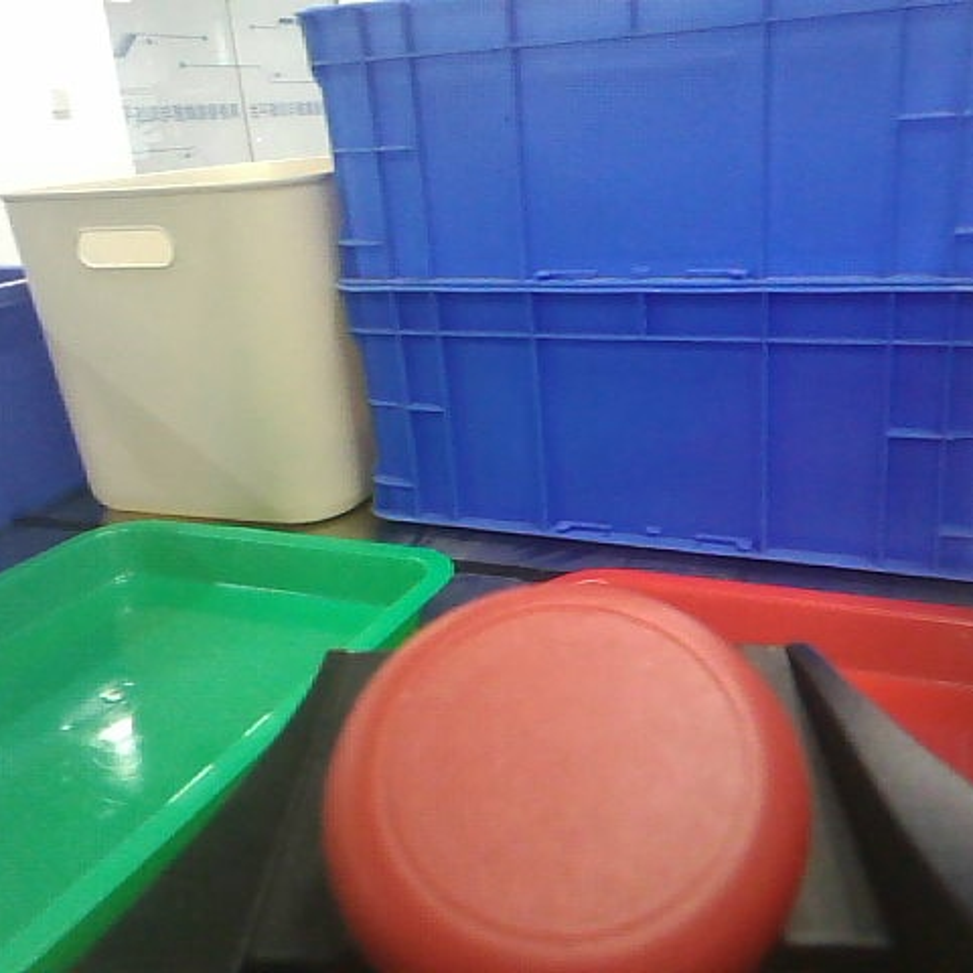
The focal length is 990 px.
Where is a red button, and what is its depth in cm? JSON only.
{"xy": [568, 781], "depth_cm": 7.6}
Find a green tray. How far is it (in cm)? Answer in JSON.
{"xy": [104, 684], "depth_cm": 51.0}
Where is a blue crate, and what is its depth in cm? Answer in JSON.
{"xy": [521, 140], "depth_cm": 55.8}
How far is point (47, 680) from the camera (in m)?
0.518
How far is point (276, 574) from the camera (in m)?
0.589
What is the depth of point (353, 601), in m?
0.567
